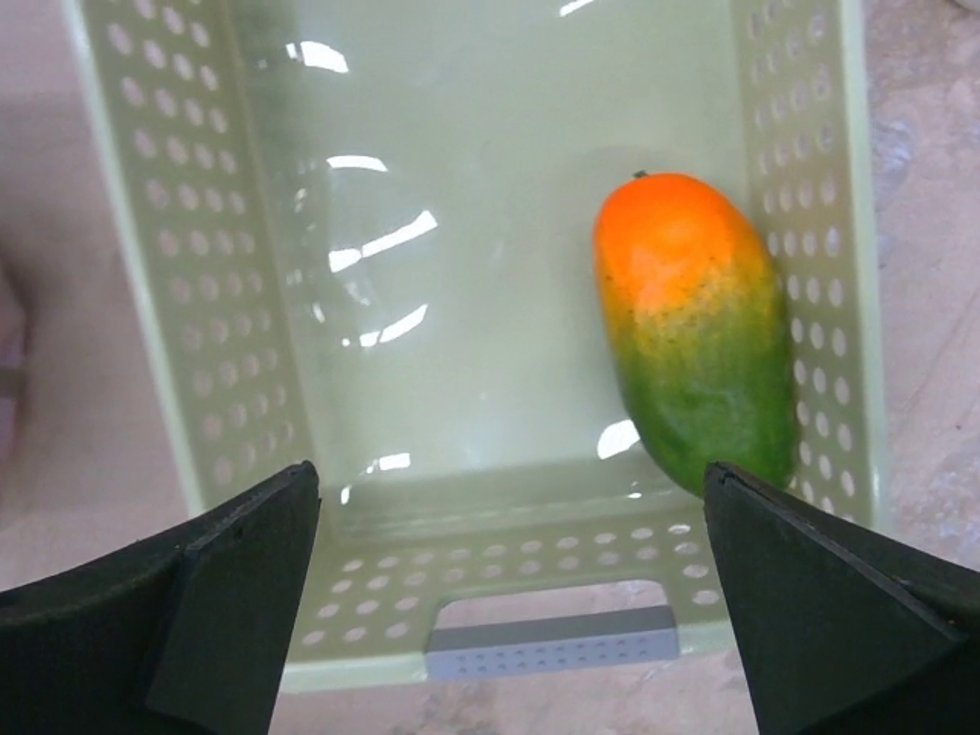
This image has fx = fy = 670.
Left/right direction to push the pale green basket at pixel (369, 152) to the orange-green fruit at pixel (689, 291): right.
For the pale green basket at pixel (369, 152) versus the orange-green fruit at pixel (689, 291) in the camera frame, the vertical direction is up.
